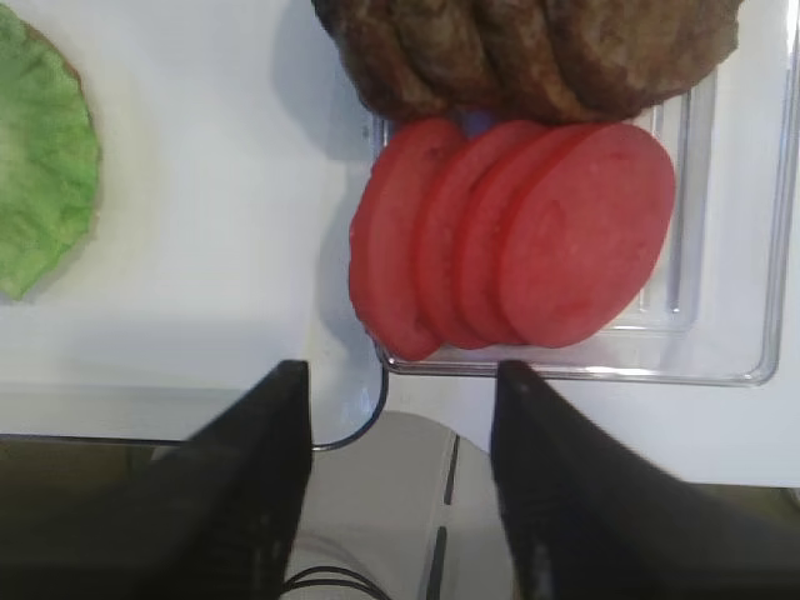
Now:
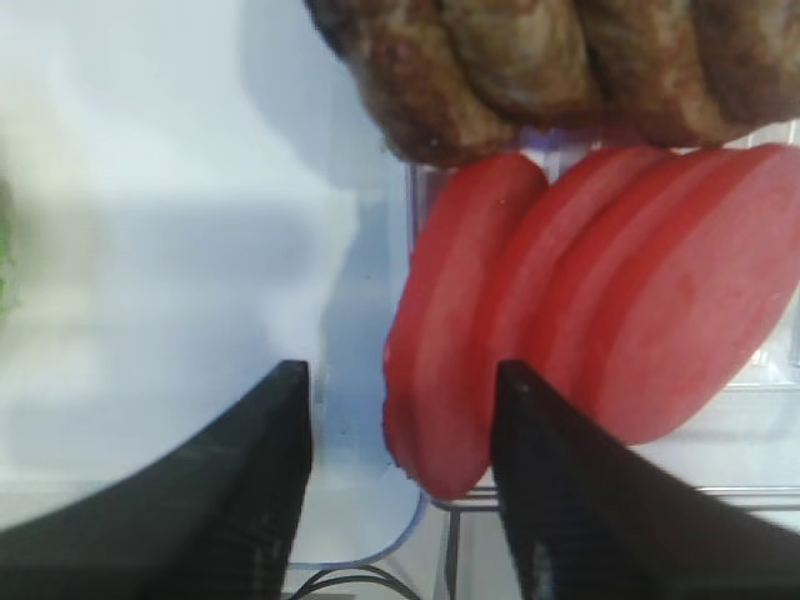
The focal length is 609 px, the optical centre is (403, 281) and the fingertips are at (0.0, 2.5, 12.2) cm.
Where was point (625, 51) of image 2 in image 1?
[506, 51]
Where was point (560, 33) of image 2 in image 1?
[462, 34]
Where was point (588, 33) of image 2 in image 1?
[483, 40]
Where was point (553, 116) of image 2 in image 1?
[464, 91]
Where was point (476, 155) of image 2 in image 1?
[416, 113]
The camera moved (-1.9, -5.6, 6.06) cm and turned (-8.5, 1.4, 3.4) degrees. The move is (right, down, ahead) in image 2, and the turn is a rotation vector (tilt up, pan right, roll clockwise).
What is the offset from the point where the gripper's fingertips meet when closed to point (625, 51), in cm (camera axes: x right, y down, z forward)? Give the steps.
Same point in image 1: (506, 51)
Lens distortion: small
Without the rotation = (506, 51) rotated by (8.5, -1.4, -3.4) degrees = (480, -64)
Disparity in x = 480 - 625 = -145 px
Pixels from centre = 480 - 403 = 77 px
Depth = (focal length × move right - pixels from centre × move ahead) / disparity = (609 × (-1.9) - 77 × 6.06) / (-145) = (-1157.1 - 466.62) / (-145) = -1623.72 / (-145) = 11.2 cm
Right of the camera = (x - centre x) × depth / focal length = (625 - 403) × 11.2 / 609 = 4.1 cm
Down from the camera = (y - centre y) × depth / focal length = (51 - 281) × 11.2 / 609 = -4.2 cm
Offset = (right, down, depth) - fingertips = (4.1, -4.2, 11.2) - (0.0, 2.5, 12.2) = (4.1, -6.7, -1.0) cm
Would closing now pinch that exact spot? no
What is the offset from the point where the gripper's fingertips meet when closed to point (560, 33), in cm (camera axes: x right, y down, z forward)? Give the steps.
Same point in image 1: (462, 34)
Lens distortion: small
Without the rotation = (462, 34) rotated by (8.5, -1.4, -3.4) degrees = (432, -81)
Disparity in x = 432 - 560 = -128 px
Pixels from centre = 432 - 403 = 29 px
Depth = (focal length × move right - pixels from centre × move ahead) / disparity = (609 × (-1.9) - 29 × 6.06) / (-128) = (-1157.1 - 175.74) / (-128) = -1332.84 / (-128) = 10.4 cm
Right of the camera = (x - centre x) × depth / focal length = (560 - 403) × 10.4 / 609 = 2.7 cm
Down from the camera = (y - centre y) × depth / focal length = (33 - 281) × 10.4 / 609 = -4.2 cm
Offset = (right, down, depth) - fingertips = (2.7, -4.2, 10.4) - (0.0, 2.5, 12.2) = (2.7, -6.7, -1.8) cm
Would closing now pinch that exact spot? no
